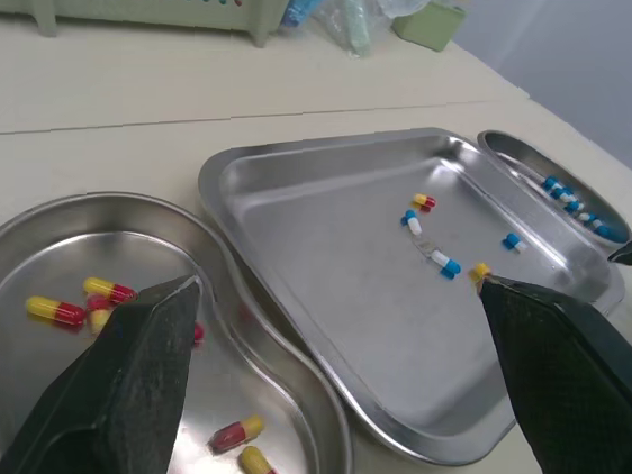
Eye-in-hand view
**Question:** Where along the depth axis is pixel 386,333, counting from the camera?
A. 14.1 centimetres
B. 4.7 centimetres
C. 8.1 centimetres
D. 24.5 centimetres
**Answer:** D

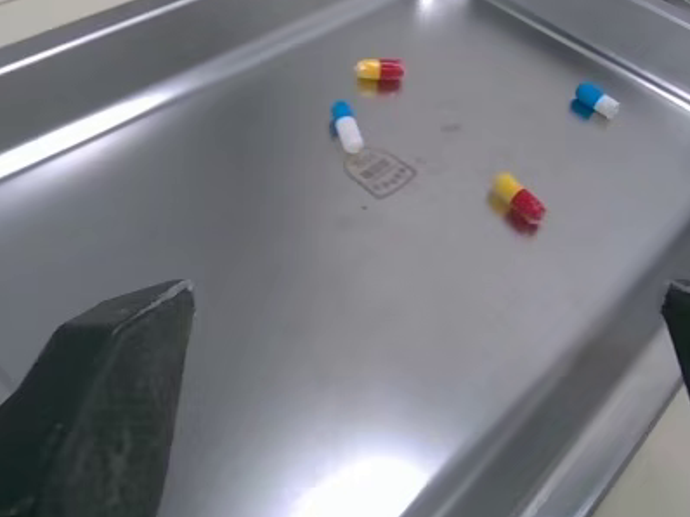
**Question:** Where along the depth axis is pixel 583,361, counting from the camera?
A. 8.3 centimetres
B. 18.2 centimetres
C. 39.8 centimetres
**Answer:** B

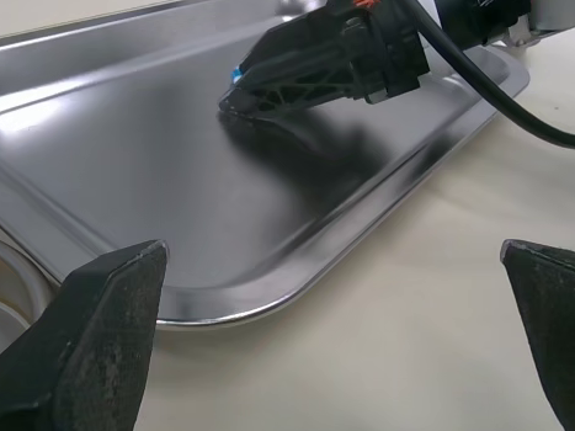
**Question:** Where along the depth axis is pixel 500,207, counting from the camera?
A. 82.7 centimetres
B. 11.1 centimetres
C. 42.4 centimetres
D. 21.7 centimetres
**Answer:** D

